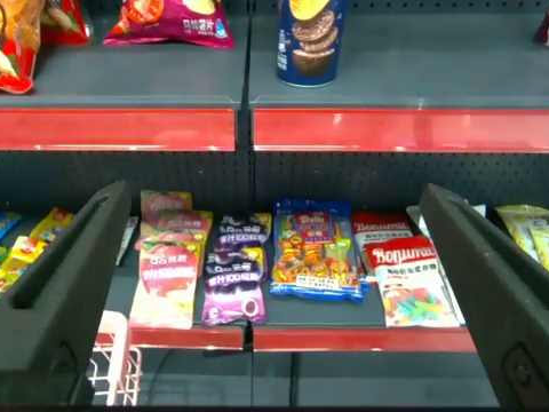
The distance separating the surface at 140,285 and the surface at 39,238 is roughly 26.1 cm.
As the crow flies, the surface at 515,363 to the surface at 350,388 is 96.9 cm.
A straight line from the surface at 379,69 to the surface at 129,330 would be 40.0 cm long.
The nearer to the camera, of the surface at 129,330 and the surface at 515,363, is the surface at 515,363.
